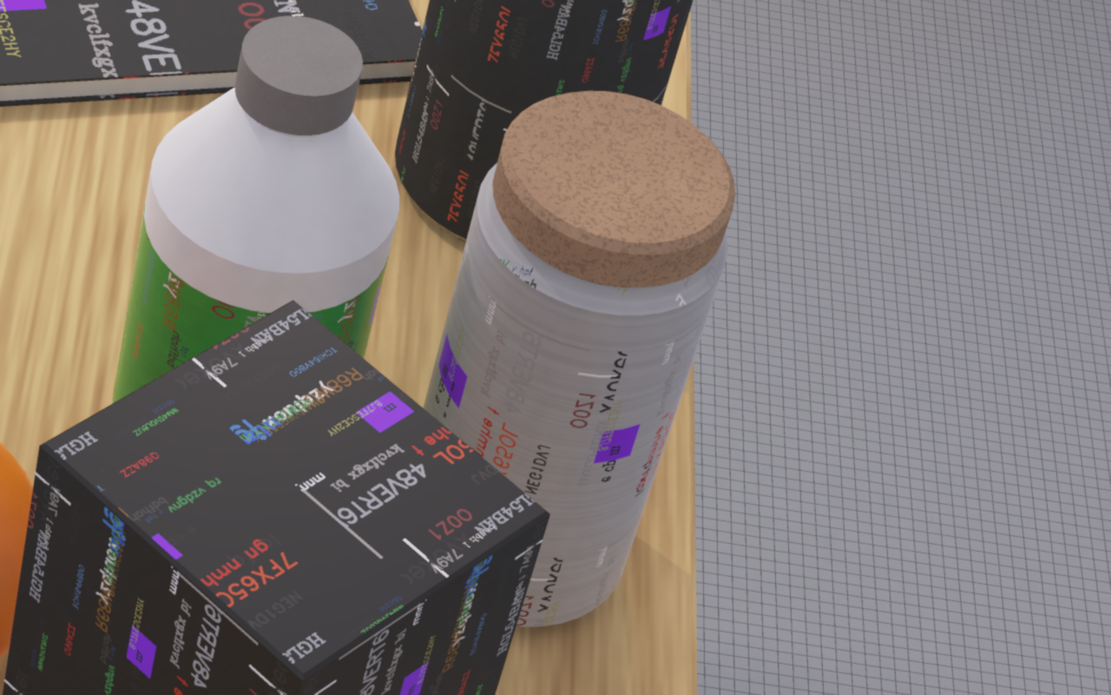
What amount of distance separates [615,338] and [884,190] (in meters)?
1.733

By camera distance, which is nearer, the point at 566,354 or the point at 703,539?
the point at 566,354

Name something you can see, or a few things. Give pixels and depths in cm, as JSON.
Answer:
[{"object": "jar", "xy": [583, 322], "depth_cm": 82.4}]

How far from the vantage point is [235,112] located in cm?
84.2

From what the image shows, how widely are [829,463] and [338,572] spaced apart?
66.55 inches

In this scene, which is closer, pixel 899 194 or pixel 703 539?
pixel 703 539

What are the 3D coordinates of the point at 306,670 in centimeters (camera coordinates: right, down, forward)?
(-4.6, 6.0, 63.0)

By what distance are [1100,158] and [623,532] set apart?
5.862 feet

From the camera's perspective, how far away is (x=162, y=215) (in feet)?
2.791

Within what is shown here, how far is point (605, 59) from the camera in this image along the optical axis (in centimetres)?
95.8

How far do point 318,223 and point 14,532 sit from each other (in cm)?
10.7

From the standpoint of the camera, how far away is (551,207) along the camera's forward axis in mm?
815

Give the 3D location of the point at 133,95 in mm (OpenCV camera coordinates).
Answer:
(-128, -76, 1028)

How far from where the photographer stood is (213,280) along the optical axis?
848mm

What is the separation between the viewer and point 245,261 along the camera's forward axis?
84.2 cm

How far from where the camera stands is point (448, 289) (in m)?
0.998

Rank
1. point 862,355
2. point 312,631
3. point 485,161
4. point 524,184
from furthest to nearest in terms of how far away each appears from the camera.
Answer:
point 862,355, point 485,161, point 524,184, point 312,631

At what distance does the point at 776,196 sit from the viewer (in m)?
2.511
